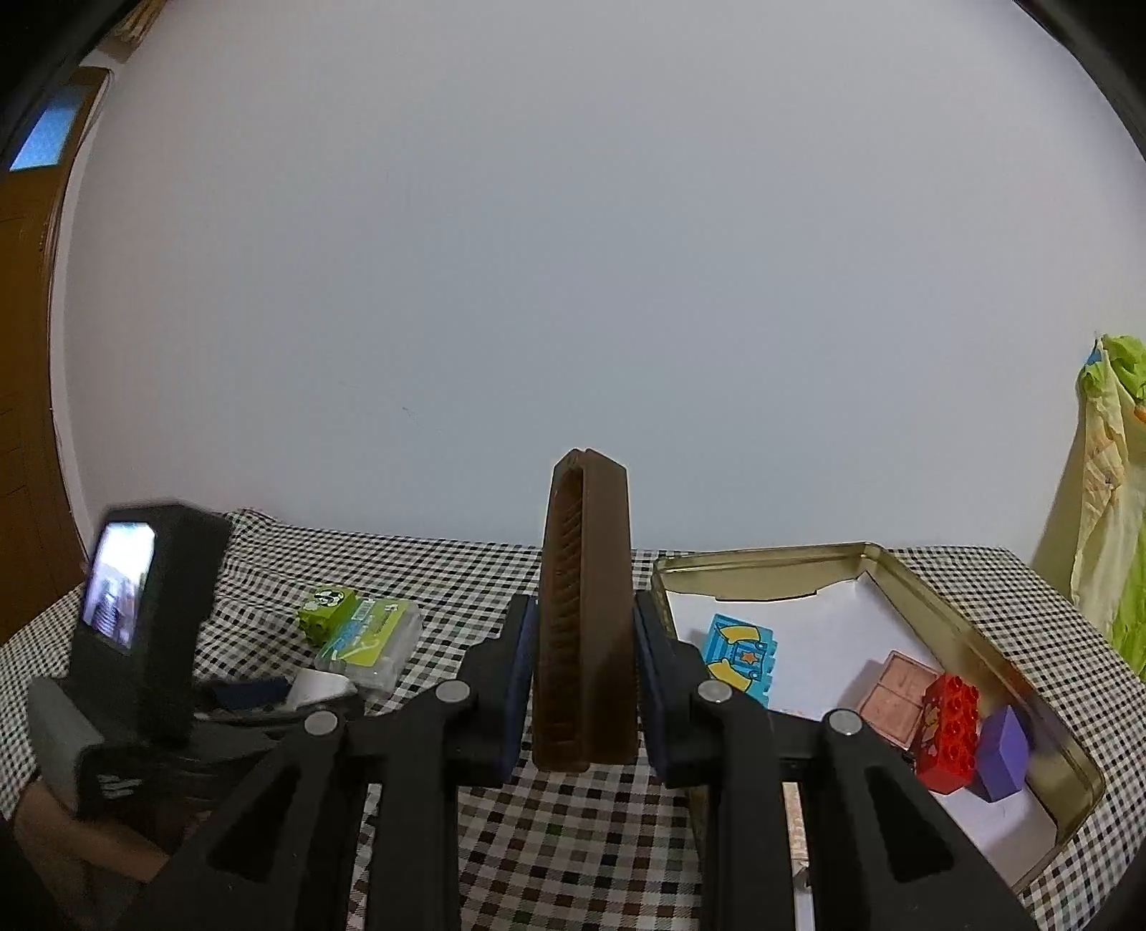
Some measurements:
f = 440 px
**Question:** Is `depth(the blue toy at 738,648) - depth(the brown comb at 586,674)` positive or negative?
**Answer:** positive

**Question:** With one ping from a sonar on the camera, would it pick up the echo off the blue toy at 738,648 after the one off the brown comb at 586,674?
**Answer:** yes

